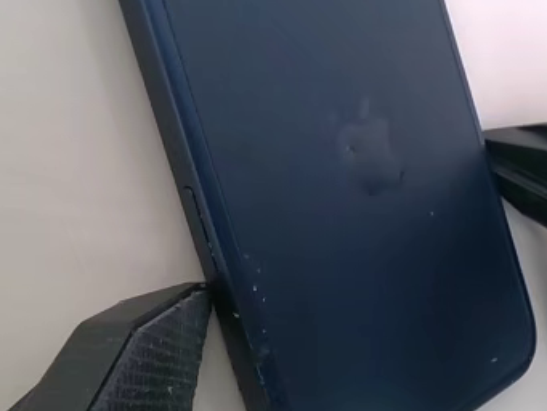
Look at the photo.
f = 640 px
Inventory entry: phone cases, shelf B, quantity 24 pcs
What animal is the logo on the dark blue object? The logo isn't an animal; it's an apple with a bite taken out.
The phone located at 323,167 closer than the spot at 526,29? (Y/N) Y
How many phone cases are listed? The entry lists 24 pcs of phone cases.
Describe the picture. A dark blue phone with an apple logo on its back lies on a pale surface between two black gripper fingers.
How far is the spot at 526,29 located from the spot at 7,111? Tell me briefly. Looks like 13.8 centimeters.
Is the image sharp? No, the image is rather soft, with little fine detail.
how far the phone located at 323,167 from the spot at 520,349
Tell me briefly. Just about 6.6 centimeters.
